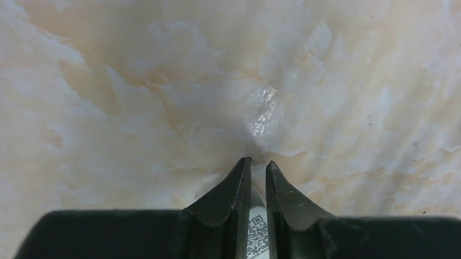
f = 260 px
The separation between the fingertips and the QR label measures 1.9 inches.
